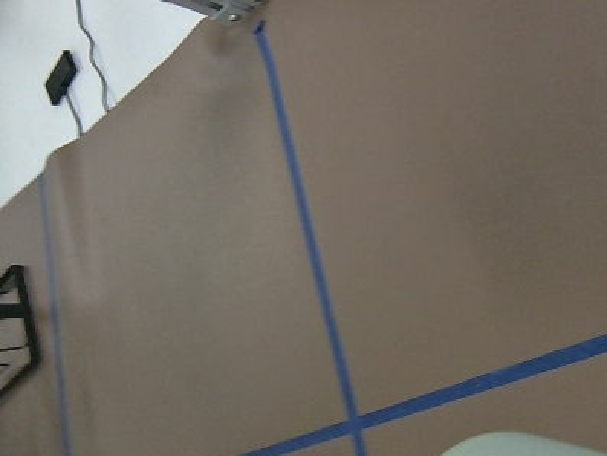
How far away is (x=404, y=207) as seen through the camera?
0.505 metres

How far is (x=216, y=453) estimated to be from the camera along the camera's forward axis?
0.622 metres

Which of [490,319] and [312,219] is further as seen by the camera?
[312,219]

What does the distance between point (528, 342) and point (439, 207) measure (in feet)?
0.361

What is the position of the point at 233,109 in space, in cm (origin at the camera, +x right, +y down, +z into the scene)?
(-6.3, -10.8, 64.6)

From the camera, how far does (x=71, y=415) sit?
790 mm

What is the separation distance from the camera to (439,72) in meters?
0.493

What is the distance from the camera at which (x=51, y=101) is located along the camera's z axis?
110.6 centimetres

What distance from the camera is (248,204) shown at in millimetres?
621

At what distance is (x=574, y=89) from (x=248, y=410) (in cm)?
36.4

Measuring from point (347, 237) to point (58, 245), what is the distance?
438 millimetres

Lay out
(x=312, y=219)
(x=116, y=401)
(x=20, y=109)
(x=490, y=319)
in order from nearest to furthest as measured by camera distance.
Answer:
(x=490, y=319) < (x=312, y=219) < (x=116, y=401) < (x=20, y=109)

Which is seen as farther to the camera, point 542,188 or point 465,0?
point 465,0

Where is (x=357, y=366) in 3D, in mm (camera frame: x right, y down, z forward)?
(40, 103, 523)

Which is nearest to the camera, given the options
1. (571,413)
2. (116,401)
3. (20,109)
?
(571,413)

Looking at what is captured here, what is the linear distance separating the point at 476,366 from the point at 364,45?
25.7 cm

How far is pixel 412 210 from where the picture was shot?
50.0 centimetres

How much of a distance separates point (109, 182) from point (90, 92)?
1.035 feet

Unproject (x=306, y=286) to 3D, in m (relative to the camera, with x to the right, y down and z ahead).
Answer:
(0.003, 0.047, 0.565)

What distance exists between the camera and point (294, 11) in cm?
60.2

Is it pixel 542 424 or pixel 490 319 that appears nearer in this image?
pixel 542 424

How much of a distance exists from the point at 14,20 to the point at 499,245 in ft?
3.525

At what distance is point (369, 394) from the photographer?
1.682 feet
